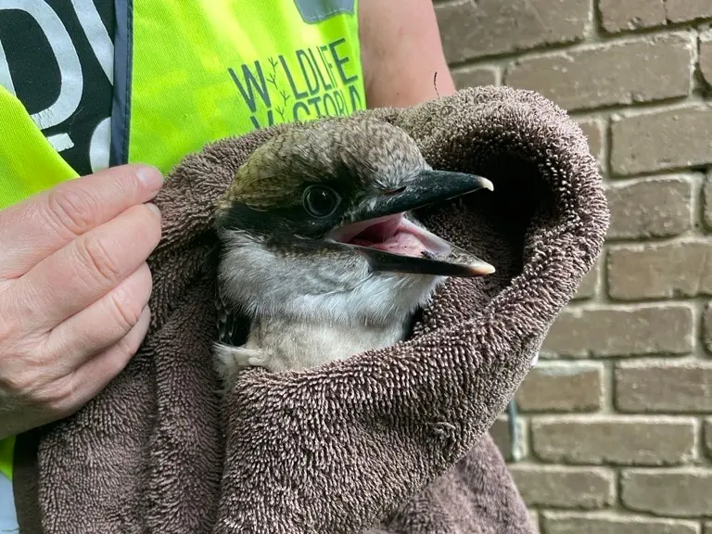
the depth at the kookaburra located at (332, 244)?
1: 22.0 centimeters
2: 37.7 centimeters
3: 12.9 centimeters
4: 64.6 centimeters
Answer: 2
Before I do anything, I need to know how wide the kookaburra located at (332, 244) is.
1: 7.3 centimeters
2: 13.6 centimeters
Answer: 2
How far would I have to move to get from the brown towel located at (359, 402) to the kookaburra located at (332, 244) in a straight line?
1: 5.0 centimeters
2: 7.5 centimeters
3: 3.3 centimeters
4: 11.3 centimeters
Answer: 2
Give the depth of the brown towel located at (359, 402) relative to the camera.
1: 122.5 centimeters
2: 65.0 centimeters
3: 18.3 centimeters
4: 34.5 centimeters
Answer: 4
